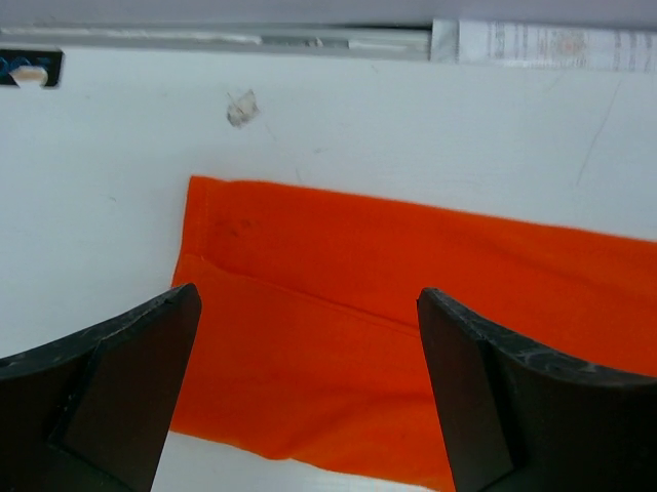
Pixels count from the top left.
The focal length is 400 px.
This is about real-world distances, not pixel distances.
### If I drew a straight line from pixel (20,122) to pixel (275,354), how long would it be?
Looks like 28.0 cm.

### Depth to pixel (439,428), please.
27.9 cm from the camera.

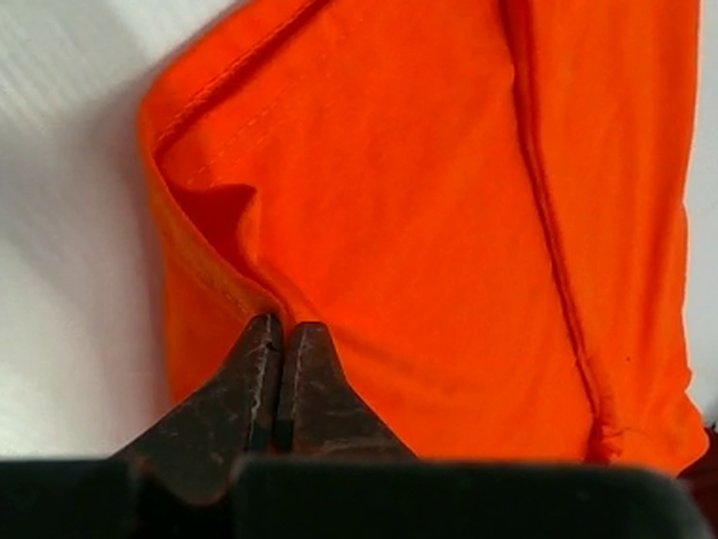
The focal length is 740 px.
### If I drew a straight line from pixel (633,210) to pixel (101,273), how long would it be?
Looks like 29.3 cm.

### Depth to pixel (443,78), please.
23.1 cm from the camera.

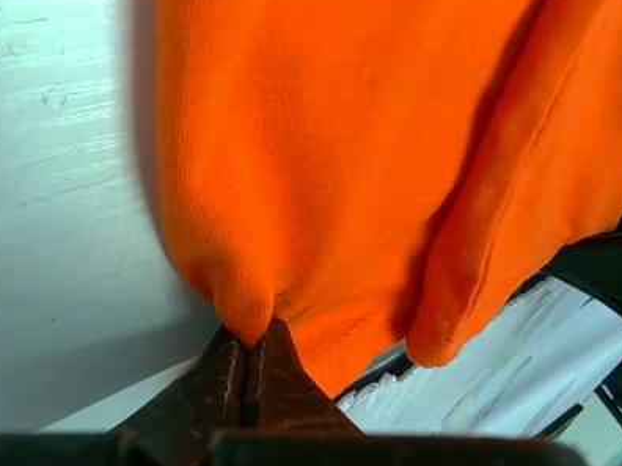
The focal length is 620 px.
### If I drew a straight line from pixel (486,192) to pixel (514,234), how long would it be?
Looks like 2.6 cm.

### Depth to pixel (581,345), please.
57.3 cm from the camera.

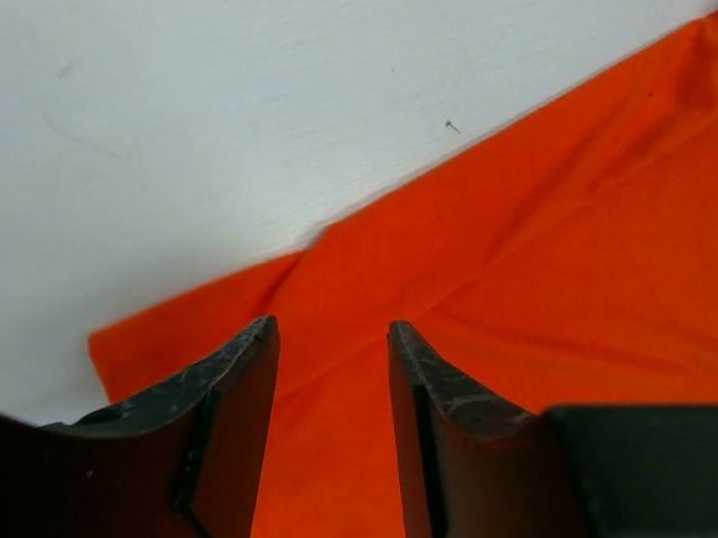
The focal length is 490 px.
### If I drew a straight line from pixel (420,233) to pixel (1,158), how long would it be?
Looks like 20.4 cm.

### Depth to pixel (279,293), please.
24.0 cm from the camera.

